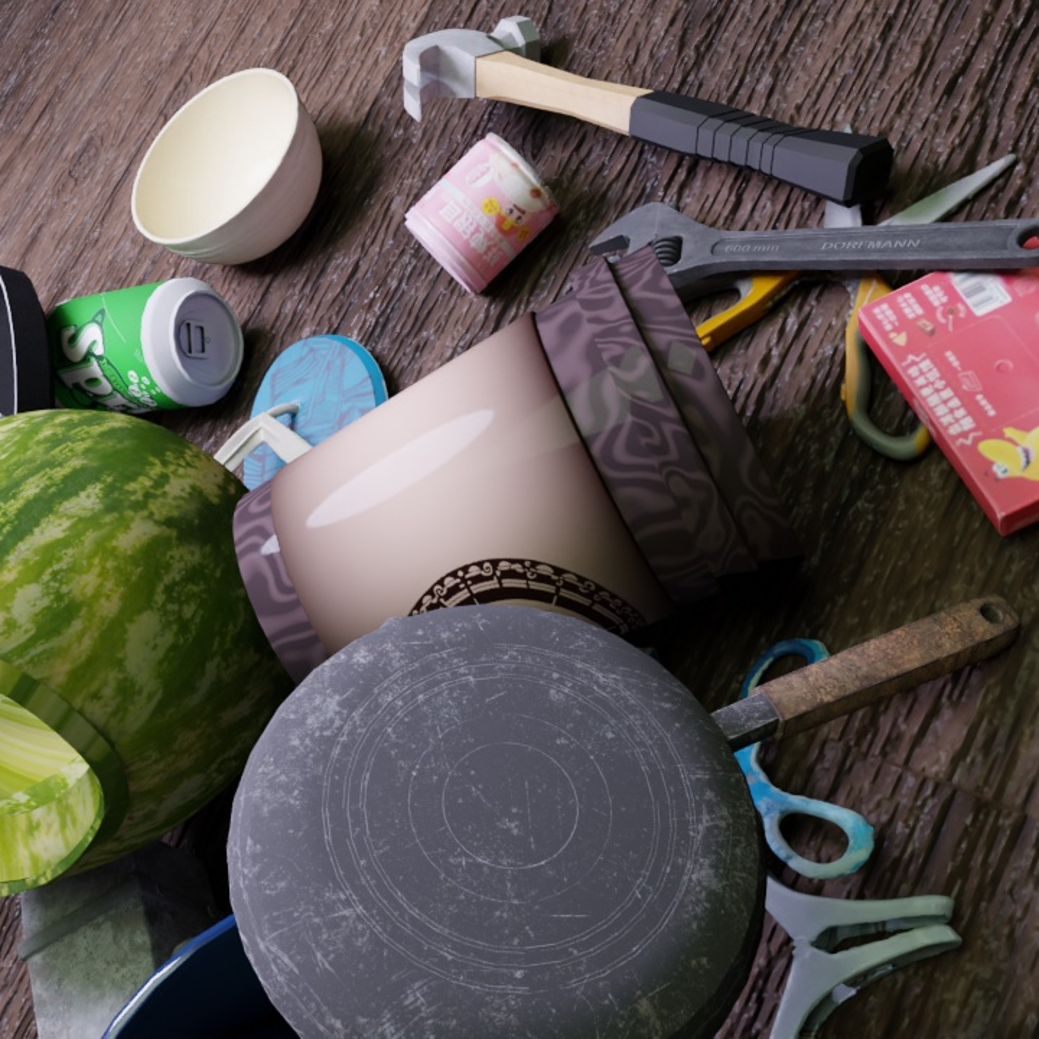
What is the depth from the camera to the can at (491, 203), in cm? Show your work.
Edges: (530, 165), (436, 261)
Physical size across the view ≈ 8.4 cm
Apparent size = √((530 - 436)² + (261 - 165)²) = 134 px
Focal length ≈ 1320 px
Distance = focal length · physical size / apparent size = 1320 · 8.4 / 134 = 82.7 cm
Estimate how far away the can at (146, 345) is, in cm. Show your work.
Edges: (51, 345), (244, 346)
Physical size across the view ≈ 13.6 cm
Apparent size = √((244 - 51)² + (346 - 345)²) = 193 px
Distance = focal length · physical size / apparent size = 1320 · 13.6 / 193 = 93.0 cm
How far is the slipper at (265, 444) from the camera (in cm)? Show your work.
Edges: (358, 341), (282, 665)
Physical size across the view ≈ 20.3 cm
Apparent size = √((358 - 282)² + (665 - 341)²) = 333 px
Distance = focal length · physical size / apparent size = 1320 · 20.3 / 333 = 80.5 cm
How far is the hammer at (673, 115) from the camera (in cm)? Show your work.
Edges: (402, 56), (892, 155)
Physical size across the view ≈ 29.4 cm
Apparent size = √((892 - 402)² + (155 - 56)²) = 500 px
Distance = focal length · physical size / apparent size = 1320 · 29.4 / 500 = 77.6 cm
